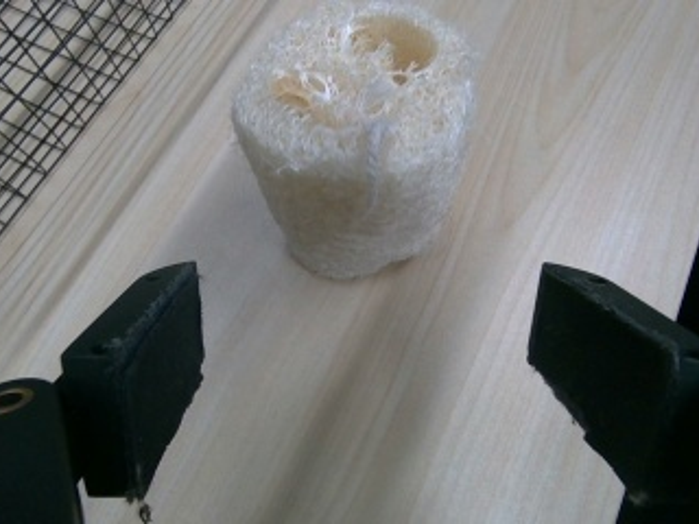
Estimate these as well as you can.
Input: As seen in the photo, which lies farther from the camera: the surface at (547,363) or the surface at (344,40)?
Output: The surface at (344,40)
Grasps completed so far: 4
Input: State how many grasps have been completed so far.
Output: 4 grasps
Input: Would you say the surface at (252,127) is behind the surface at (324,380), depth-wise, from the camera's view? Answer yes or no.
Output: No
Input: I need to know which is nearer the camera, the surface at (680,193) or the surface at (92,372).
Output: The surface at (92,372)
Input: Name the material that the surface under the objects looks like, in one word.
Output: Wood
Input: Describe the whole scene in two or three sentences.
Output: A pale, fibrous loofah sponge stands on a light wood-grain surface. Two black gripper fingers reach in from the left and right sides of the view. Part of a black wire grid is visible in the upper left corner.
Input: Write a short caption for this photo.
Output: Loofah sponge between gripper fingers
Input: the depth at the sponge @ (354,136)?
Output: Approximately 10.5 centimeters
